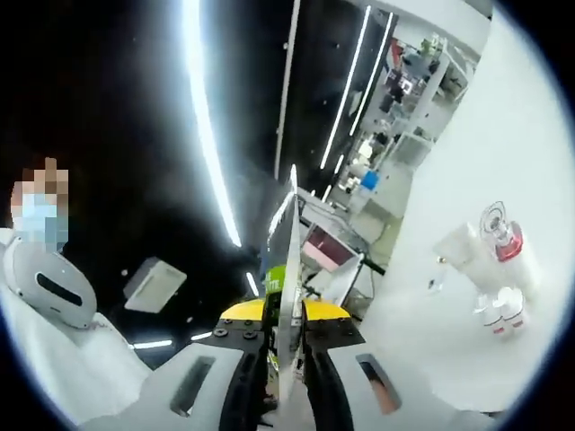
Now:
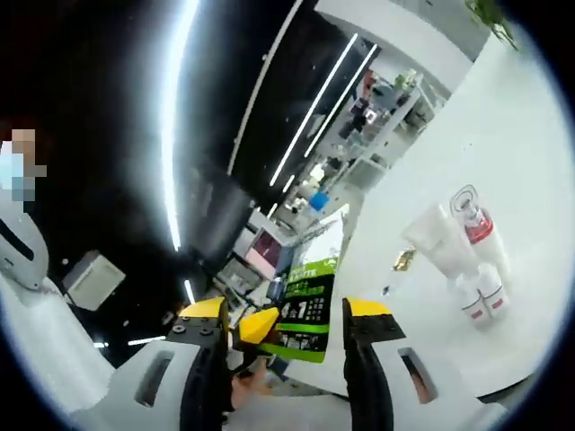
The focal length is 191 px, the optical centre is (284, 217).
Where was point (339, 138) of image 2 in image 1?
[380, 112]
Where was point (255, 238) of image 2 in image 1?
[309, 232]
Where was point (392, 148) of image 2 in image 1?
[433, 119]
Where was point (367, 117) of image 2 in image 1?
[404, 87]
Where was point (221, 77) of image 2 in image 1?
[248, 74]
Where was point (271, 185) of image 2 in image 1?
[322, 168]
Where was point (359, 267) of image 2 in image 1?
[410, 256]
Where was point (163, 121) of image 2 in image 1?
[200, 128]
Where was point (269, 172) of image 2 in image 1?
[318, 156]
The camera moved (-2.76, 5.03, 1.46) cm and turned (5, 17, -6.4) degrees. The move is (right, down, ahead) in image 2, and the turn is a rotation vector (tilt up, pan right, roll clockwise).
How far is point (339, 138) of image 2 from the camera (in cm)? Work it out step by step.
Match in image 1: (380, 112)
Lens distortion: too large to triangulate
Depth ≈ 452.1 cm
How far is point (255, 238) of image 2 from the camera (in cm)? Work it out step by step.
Match in image 1: (309, 232)
Lens distortion: small
Without the rotation = (309, 232) rotated by (-5, -17, 6.4) degrees = (249, 249)
Parallax in y = 249 − 238 = 11 px
Pixels from centre = 249 − 217 = 32 px
Depth = (focal length × move down − pixels from centre × move ahead) ÷ parallax = (191 × 5.03 − 32 × 1.46) ÷ 11 = (960.73 − 46.72) ÷ 11 = 914.01 ÷ 11 = 83.1 cm
